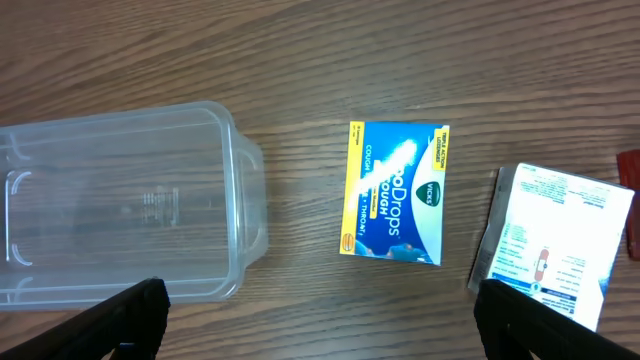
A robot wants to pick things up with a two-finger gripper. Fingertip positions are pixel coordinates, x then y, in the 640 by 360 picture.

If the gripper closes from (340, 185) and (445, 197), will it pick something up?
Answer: Yes

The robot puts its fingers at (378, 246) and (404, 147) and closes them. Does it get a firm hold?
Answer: No

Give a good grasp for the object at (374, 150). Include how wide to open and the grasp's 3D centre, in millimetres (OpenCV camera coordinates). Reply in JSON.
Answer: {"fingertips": [[340, 187], [445, 194]], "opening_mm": 90, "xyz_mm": [66, 11, 284]}

